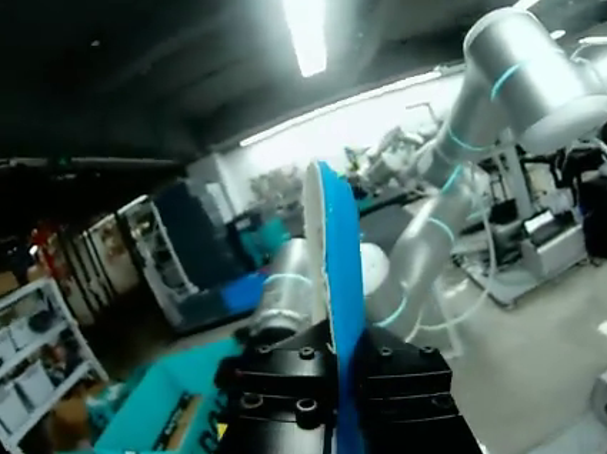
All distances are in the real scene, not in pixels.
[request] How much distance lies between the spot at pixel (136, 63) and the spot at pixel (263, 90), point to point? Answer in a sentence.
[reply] My estimate is 2.70 metres.
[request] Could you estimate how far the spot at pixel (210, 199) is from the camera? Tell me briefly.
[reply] 1.99 metres from the camera.
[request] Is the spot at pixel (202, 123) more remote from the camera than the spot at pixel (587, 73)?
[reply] Yes
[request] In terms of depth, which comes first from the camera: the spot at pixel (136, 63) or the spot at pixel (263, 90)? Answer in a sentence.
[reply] It's the spot at pixel (136, 63).
